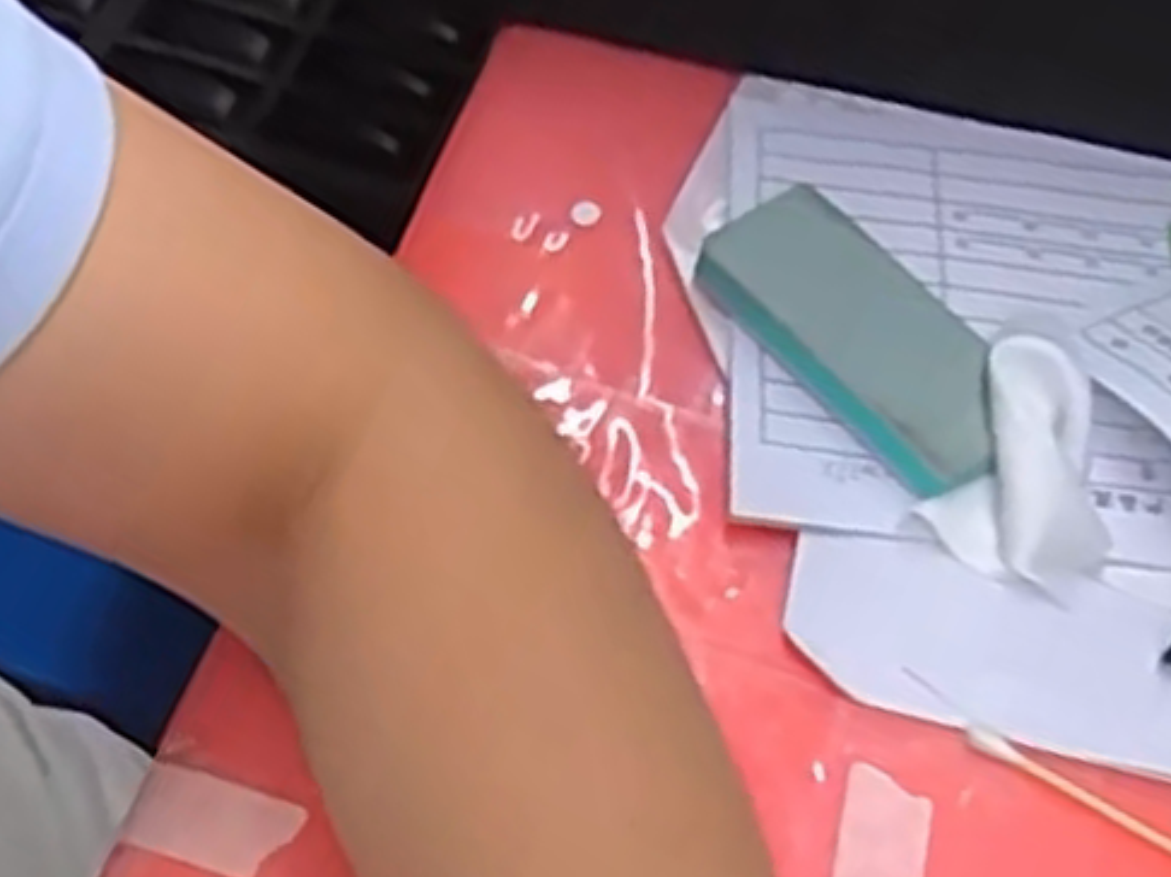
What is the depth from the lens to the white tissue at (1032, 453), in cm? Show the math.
Opposite edges: (1018, 333), (1018, 579)
Physical size parallel to the image plane ≈ 6.1 cm
Size in pixels = 579 - 333 = 246 px
Focal length ≈ 1600 px
Distance from the camera = focal length × physical size / size in pixels = 1600 × 6.1 / 246 = 39.7 cm
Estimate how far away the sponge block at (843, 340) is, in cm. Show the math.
Opposite edges: (728, 221), (989, 470)
Physical size parallel to the image plane ≈ 9.3 cm
Size in pixels = √((989 - 728)² + (470 - 221)²) = 361 px
Distance from the camera = focal length × physical size / size in pixels = 1600 × 9.3 / 361 = 41.2 cm
